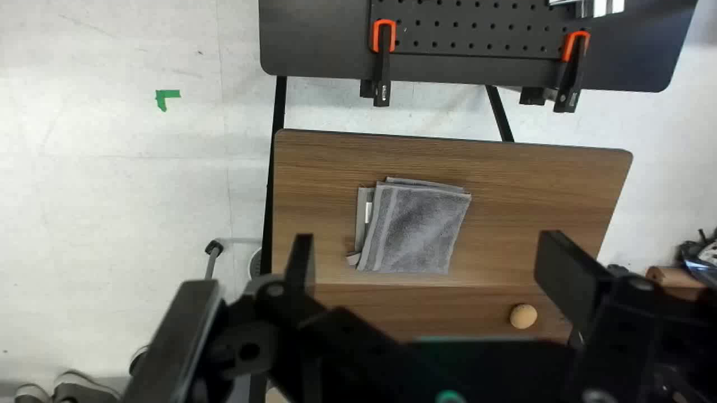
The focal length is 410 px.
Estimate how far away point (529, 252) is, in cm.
76.7
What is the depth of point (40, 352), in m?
1.601
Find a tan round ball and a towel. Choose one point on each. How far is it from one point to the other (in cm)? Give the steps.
Tan round ball: pixel (524, 314), depth ≈ 79.3 cm
Towel: pixel (419, 206), depth ≈ 70.8 cm
Difference across the image ≈ 30.0 cm
Depth difference = 79.3 − 70.8 = 8.5 cm
Straight-line distance = √(difference across the image² + depth difference²) = √(30.0² + 8.5²) = 31.2 cm
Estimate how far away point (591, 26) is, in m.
0.599
